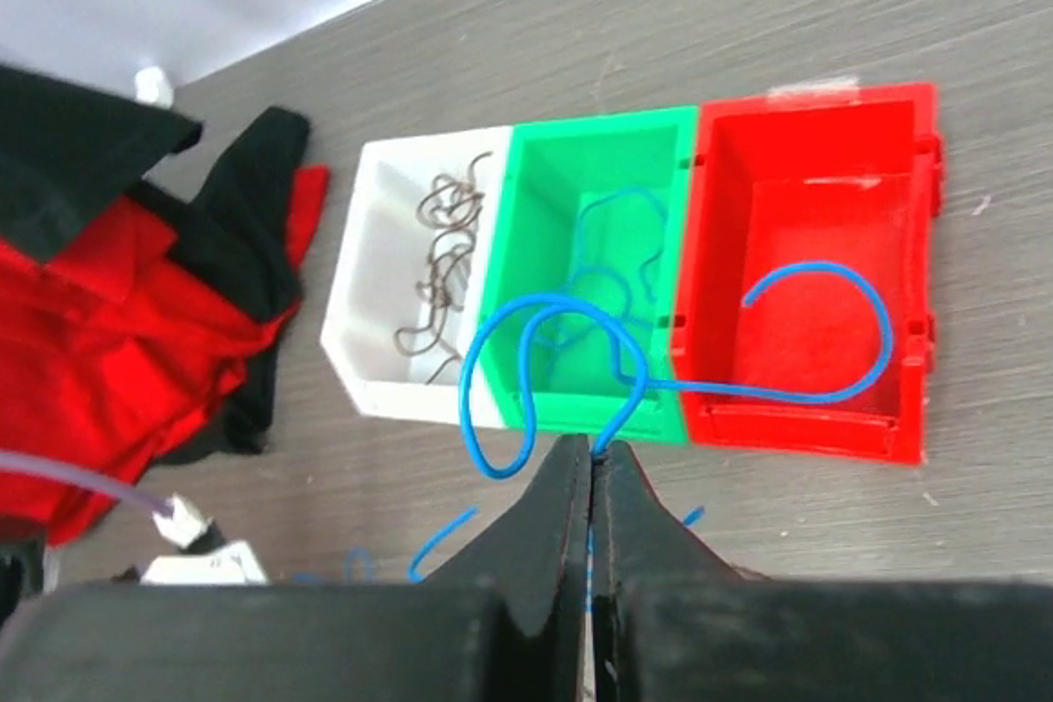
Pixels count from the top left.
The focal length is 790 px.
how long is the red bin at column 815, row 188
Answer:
18.1 centimeters
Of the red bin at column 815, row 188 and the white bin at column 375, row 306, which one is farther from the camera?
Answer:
The white bin
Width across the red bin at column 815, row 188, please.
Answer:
11.8 centimeters
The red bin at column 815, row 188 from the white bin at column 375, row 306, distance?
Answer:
29.8 centimeters
